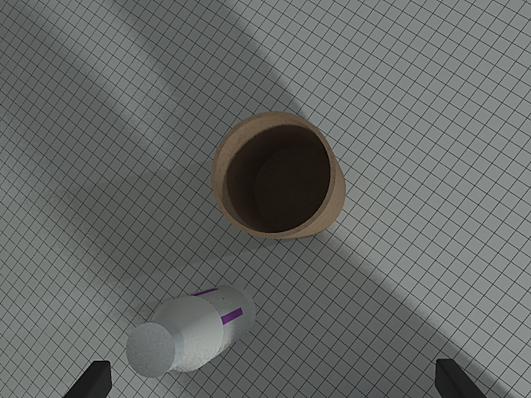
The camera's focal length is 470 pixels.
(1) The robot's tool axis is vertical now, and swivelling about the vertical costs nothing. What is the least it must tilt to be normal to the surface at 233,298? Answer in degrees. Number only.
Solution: 90
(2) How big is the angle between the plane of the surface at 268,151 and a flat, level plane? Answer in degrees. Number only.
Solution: 89
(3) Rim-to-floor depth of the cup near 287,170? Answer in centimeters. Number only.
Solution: 10
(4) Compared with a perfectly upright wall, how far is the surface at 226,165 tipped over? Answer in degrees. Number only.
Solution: 0
